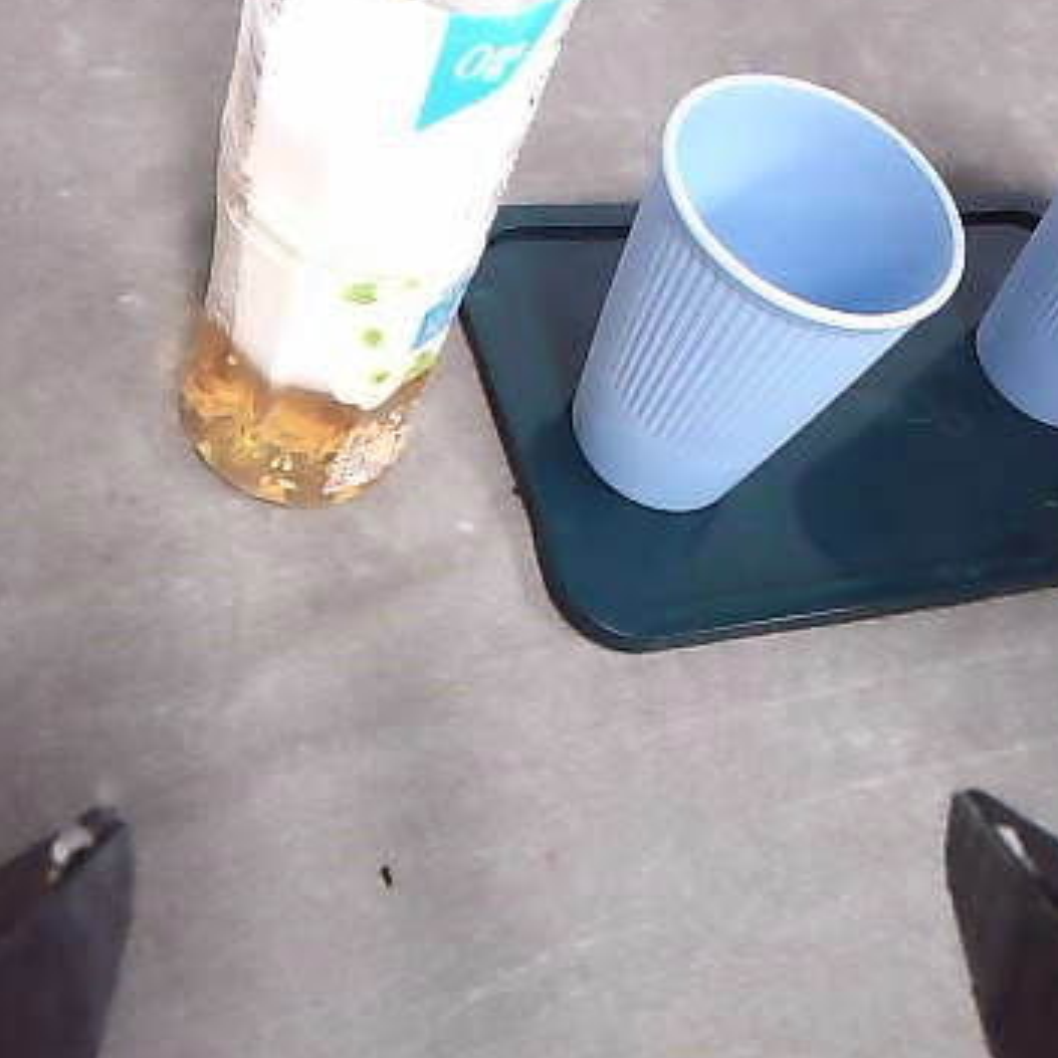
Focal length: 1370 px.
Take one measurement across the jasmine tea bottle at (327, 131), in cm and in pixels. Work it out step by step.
Actual size ~ 6.1 cm
Edge pixels: (224, 114), (513, 162)
Size in pixels = sqrt((513 - 224)**2 + (162 - 114)**2) = 293 px
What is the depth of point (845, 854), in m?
0.376
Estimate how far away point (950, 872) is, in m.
0.121
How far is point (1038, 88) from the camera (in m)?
0.597
